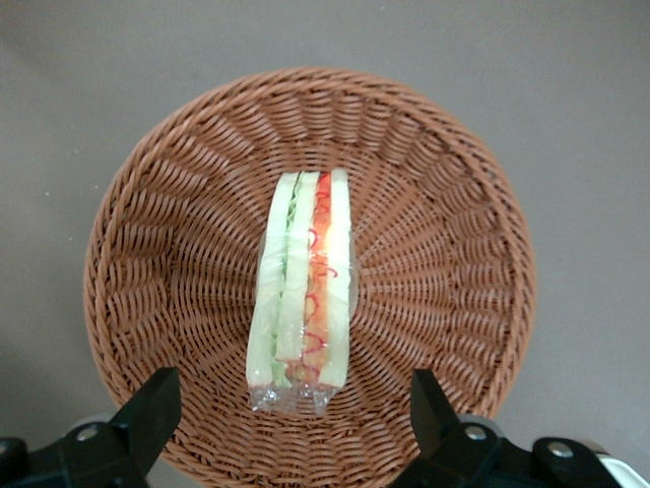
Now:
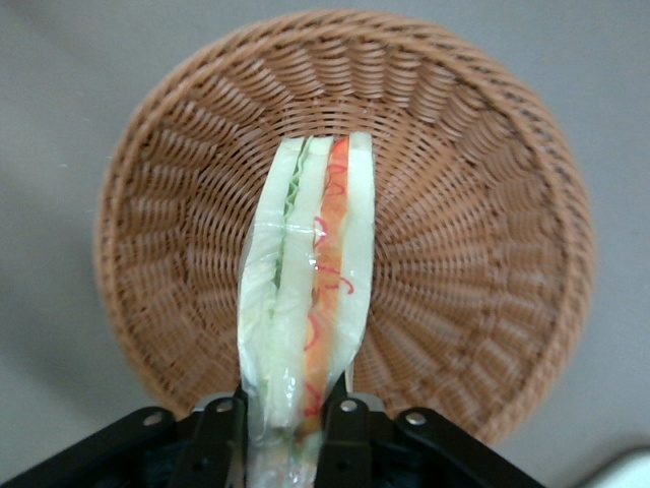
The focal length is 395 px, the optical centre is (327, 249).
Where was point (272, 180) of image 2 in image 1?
[277, 202]
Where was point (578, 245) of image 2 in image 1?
[521, 263]
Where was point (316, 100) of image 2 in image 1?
[299, 142]
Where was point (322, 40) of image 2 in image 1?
[312, 91]
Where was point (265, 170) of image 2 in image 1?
[253, 201]
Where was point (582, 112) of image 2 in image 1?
[514, 161]
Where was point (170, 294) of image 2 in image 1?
[152, 319]
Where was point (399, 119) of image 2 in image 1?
[371, 160]
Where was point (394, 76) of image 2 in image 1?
[368, 124]
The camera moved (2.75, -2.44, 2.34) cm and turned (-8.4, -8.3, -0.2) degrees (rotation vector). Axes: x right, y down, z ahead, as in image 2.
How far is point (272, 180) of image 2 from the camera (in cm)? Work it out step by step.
Same point in image 1: (277, 202)
Lens distortion: small
With the camera's turn undone = (277, 202) rotated by (8.4, 8.3, 0.2) degrees = (334, 142)
Disparity in x = 334 - 272 = 62 px
Pixels from centre = 334 - 327 = 7 px
Depth = (focal length * move right - pixels from centre * move ahead) / disparity = (395 * 2.75 - 7 * 2.34) / 62 = (1086.25 - 16.38) / 62 = 1069.87 / 62 = 17.3 cm
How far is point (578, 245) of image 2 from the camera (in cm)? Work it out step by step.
Same point in image 1: (521, 263)
Lens distortion: small
With the camera's turn undone = (521, 263) rotated by (8.4, 8.3, 0.2) degrees = (600, 204)
Disparity in y = 204 - 245 = -41 px
Pixels from centre = 204 - 249 = -45 px
Depth = (focal length * move down - pixels from centre * move ahead) / disparity = (395 * (-2.44) - (-45) * 2.34) / (-41) = (-963.8 - (-105.3)) / (-41) = -858.5 / (-41) = 20.9 cm
